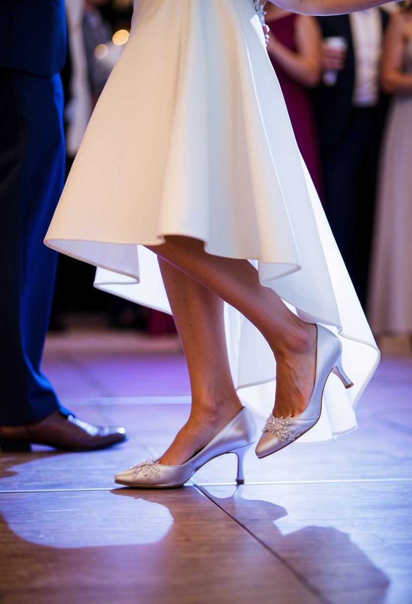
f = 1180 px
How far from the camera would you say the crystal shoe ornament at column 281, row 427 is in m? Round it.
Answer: 1.8 m
